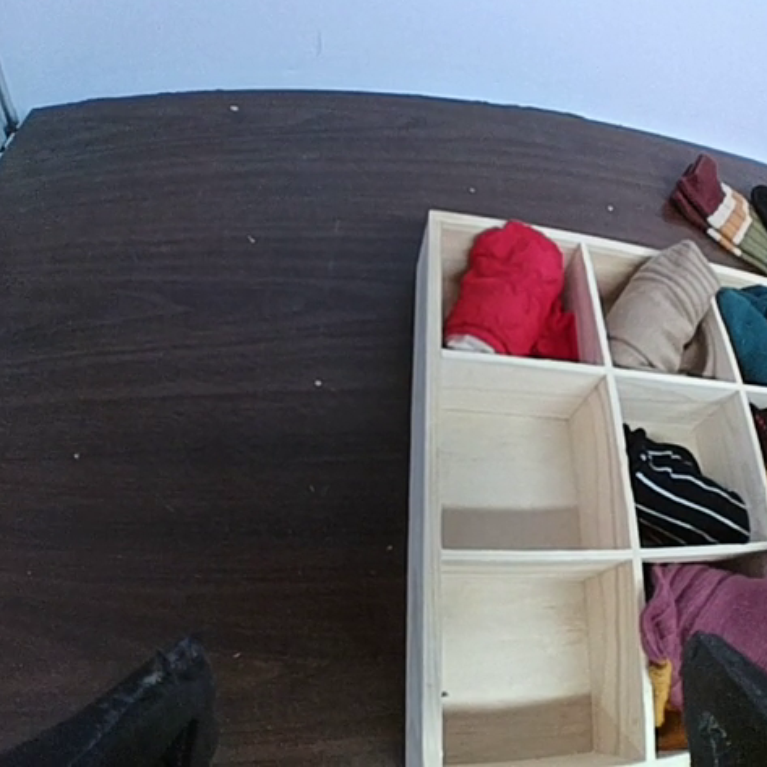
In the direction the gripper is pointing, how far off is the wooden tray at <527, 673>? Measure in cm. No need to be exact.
8
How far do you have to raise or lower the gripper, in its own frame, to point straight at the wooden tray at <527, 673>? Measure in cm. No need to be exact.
12 down
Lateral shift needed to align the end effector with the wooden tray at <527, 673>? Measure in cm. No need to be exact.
4 right
